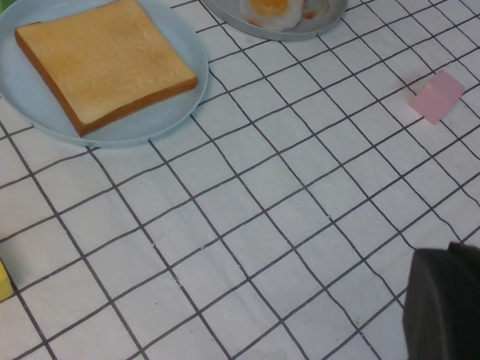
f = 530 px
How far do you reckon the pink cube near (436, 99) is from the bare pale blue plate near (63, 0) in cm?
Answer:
40.5
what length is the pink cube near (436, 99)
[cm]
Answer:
5.4
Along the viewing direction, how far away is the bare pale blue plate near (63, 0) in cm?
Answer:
52.8
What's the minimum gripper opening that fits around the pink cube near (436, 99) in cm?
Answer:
3.7
